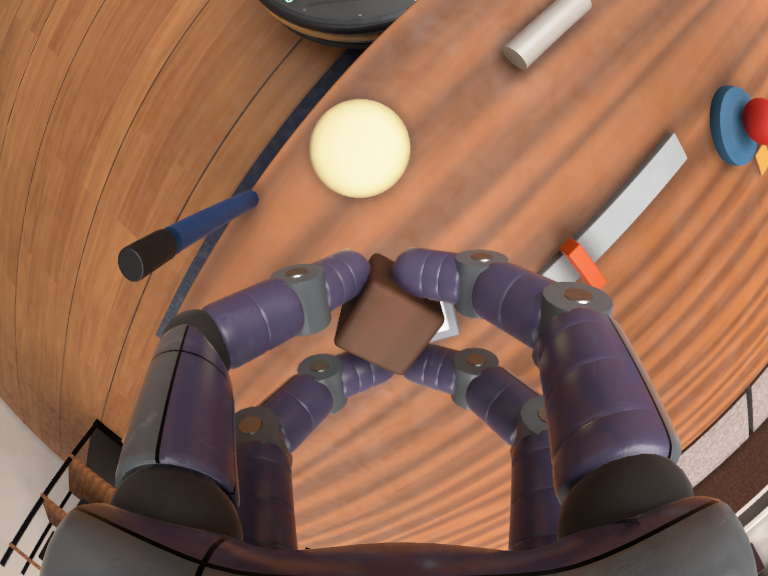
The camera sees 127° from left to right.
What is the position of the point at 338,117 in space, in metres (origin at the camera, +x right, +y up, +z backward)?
(-0.036, 0.136, -0.253)

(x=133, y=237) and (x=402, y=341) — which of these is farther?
(x=133, y=237)

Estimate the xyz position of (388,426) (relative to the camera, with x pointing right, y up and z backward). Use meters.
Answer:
(0.006, -0.174, -0.413)

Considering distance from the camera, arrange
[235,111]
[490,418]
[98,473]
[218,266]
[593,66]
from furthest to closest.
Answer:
[98,473] > [235,111] > [218,266] > [593,66] > [490,418]

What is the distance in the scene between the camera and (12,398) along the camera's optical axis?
1753 millimetres

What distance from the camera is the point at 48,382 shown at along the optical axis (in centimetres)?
156.0

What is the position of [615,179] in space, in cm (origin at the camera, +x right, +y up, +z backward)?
(22.9, 10.7, -27.9)

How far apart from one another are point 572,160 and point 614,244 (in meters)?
0.103

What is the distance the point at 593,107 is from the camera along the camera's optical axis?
252 millimetres

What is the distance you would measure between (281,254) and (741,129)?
1.772 ft

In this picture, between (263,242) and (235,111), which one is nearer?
(263,242)

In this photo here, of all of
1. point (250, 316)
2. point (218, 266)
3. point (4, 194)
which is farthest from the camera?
point (4, 194)

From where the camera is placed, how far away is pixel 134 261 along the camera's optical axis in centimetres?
14.2

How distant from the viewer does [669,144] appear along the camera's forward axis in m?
0.246

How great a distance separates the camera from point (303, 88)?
0.921 m

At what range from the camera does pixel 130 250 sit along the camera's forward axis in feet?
0.459

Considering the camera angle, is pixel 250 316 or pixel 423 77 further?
pixel 423 77

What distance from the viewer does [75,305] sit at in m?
1.276

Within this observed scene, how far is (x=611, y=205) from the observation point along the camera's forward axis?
27.9 centimetres

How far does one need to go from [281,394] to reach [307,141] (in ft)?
0.754

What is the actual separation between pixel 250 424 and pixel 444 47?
299 mm

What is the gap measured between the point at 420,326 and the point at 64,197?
176.0 centimetres

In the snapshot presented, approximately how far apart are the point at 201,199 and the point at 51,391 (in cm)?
211.2
